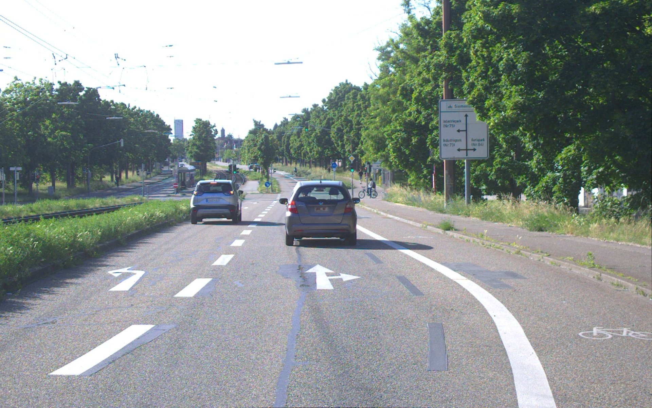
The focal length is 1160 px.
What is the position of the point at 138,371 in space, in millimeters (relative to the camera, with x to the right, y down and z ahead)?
(-1501, 1378, 9423)

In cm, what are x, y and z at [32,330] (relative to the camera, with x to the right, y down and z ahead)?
(-300, 134, 1198)

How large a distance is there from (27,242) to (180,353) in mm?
7843

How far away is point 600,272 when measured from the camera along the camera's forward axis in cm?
1811

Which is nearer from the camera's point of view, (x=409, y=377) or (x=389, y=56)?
(x=409, y=377)

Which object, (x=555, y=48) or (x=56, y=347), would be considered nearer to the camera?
(x=56, y=347)

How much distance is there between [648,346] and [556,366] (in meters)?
1.56

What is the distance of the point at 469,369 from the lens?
9449 millimetres

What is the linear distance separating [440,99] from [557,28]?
2543cm

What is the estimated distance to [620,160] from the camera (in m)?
34.0

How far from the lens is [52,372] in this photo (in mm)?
9479

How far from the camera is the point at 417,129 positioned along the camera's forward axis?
6573 cm

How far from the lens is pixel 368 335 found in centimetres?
1144

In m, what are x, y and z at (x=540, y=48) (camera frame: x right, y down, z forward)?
(5.50, -3.82, 29.54)

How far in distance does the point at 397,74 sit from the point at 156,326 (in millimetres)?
61204

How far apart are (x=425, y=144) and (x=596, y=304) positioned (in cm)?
5117

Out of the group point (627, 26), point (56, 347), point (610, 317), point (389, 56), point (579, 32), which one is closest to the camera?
point (56, 347)

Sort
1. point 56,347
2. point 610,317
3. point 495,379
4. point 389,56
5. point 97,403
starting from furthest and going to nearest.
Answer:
1. point 389,56
2. point 610,317
3. point 56,347
4. point 495,379
5. point 97,403

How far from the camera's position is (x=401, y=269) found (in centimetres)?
1907

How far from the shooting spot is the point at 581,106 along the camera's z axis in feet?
107

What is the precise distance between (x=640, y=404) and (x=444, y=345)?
2813 millimetres

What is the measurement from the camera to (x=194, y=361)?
9910mm

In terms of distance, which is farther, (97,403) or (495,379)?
(495,379)
